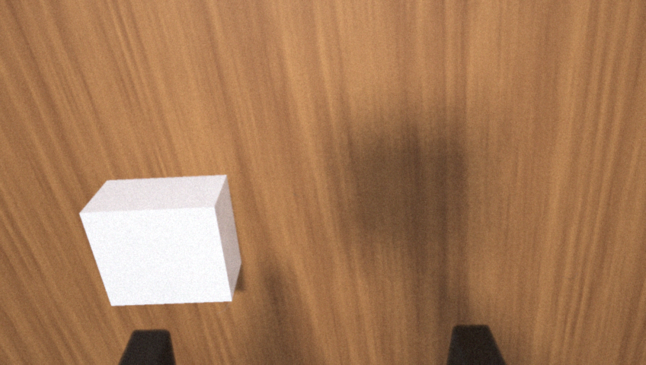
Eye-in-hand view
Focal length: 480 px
The block at (164,239) is at a depth of 21.3 centimetres.
The spot at pixel (326,52) is at a depth of 20.3 centimetres.
The spot at pixel (34,310) is at a depth of 27.3 centimetres.
The spot at pixel (78,295) is at a depth of 26.7 centimetres.
